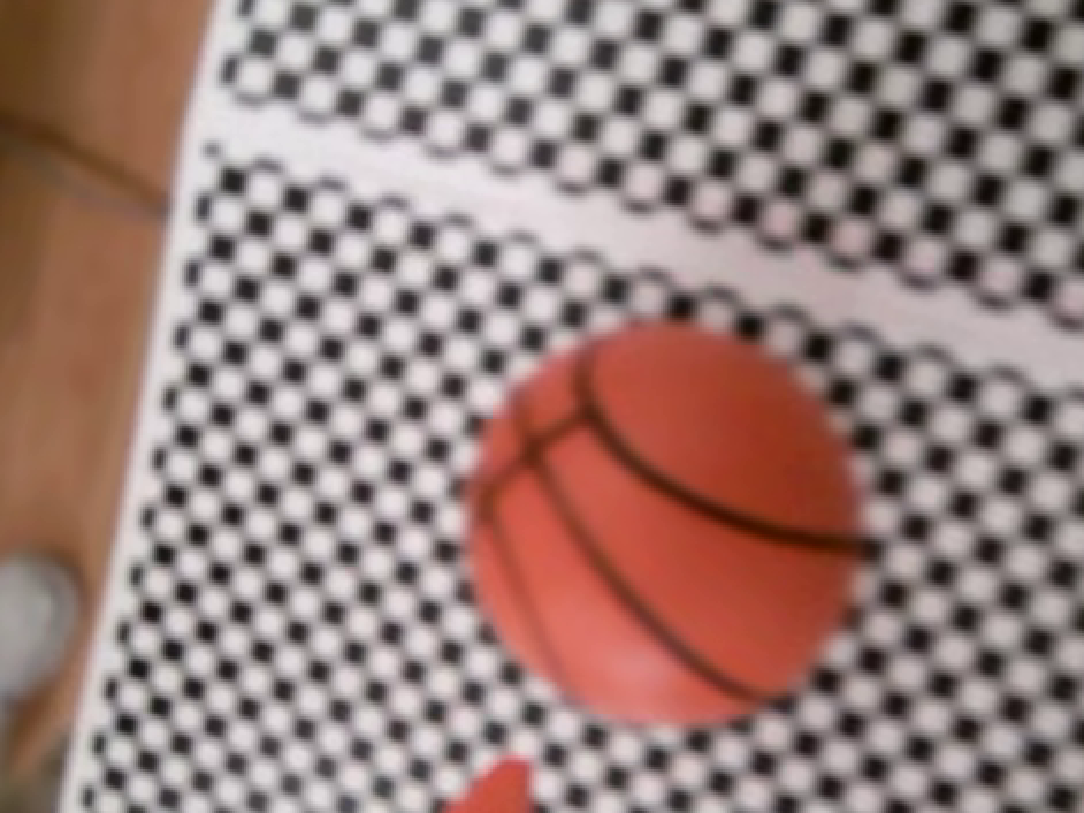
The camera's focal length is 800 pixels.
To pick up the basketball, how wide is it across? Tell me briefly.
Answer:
Width-wise, the basketball comes in at 5.5 centimetres.
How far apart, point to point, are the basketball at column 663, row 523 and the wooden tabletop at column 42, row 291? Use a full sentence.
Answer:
In the real scene, the basketball and the wooden tabletop are separated by 109.2 centimetres, point to point.
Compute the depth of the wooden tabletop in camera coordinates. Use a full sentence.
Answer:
The estimated depth of the wooden tabletop from the camera is 93.2 centimetres.
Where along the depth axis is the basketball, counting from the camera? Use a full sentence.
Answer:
The photo places the basketball at a depth of 10.1 centimetres.
